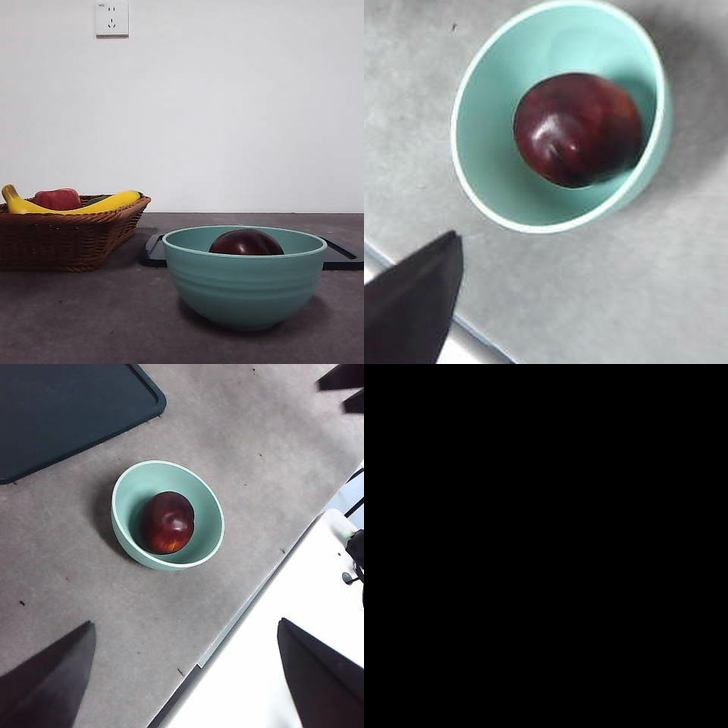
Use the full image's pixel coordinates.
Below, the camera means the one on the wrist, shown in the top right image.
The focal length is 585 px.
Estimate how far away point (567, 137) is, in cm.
27.8
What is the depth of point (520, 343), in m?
0.321
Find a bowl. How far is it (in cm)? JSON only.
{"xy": [488, 77], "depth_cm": 31.8}
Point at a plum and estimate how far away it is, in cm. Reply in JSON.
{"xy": [579, 130], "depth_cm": 27.8}
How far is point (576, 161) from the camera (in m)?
0.279
